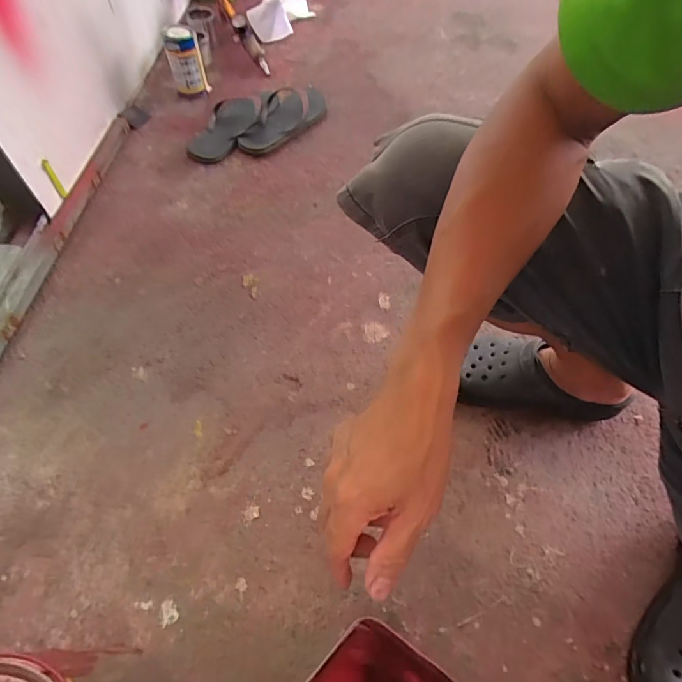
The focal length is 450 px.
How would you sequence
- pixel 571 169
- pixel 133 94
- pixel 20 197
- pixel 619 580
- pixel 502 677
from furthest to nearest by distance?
pixel 133 94 → pixel 20 197 → pixel 619 580 → pixel 502 677 → pixel 571 169

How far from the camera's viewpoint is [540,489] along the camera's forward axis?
1.982 ft

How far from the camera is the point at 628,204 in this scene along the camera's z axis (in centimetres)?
37.8

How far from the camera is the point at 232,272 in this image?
0.795 meters

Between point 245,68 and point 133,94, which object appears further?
point 245,68

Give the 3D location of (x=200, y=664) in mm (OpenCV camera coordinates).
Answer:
(-153, 354, 495)

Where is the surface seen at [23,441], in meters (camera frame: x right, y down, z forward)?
(-0.438, 0.139, 0.624)

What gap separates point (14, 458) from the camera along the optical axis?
24.09 inches

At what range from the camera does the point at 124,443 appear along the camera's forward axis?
2.073 ft

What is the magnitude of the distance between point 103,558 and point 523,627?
50.4 cm

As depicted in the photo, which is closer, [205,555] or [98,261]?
[205,555]

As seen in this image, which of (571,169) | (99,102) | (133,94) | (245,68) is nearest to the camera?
(571,169)

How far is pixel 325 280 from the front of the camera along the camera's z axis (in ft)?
2.586

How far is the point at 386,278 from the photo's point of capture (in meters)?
0.797

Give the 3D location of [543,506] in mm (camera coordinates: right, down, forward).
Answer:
(265, 217, 594)

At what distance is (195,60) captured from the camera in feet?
3.234

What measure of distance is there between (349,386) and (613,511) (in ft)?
1.276

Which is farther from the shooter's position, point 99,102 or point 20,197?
point 99,102

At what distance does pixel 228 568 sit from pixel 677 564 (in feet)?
1.812

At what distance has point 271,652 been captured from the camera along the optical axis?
497mm

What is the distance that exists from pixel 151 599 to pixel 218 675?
11.4 centimetres

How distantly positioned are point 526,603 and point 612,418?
290 mm

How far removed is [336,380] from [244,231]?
355 mm
